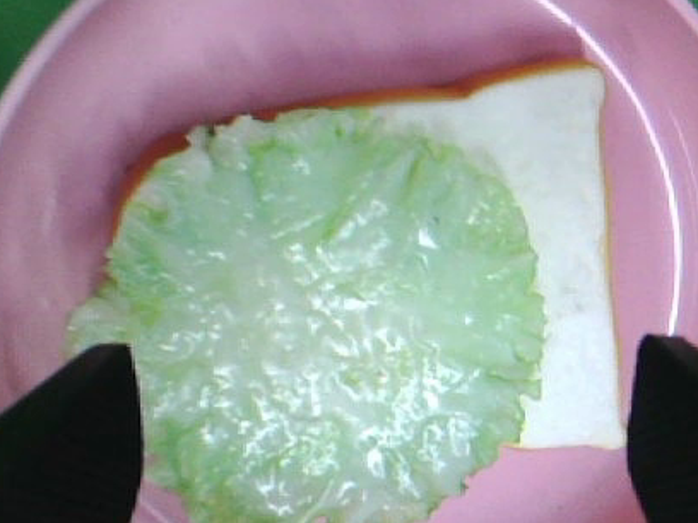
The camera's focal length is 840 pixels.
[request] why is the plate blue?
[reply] The plate is actually pink, not blue.
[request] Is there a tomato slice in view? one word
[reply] No
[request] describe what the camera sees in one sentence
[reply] A shiny piece of green lettuce lies on a slice of white bread on a pink plate, with dark gripper fingers at the left and right edges.
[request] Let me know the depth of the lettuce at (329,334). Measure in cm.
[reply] 21.5 cm
